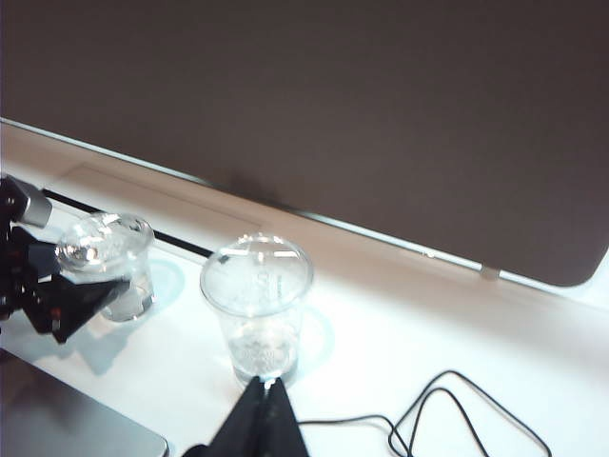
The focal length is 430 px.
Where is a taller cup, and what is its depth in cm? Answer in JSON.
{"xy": [256, 306], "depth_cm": 34.0}
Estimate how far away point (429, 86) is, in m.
0.439
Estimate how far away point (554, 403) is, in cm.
42.8
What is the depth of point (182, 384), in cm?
44.5
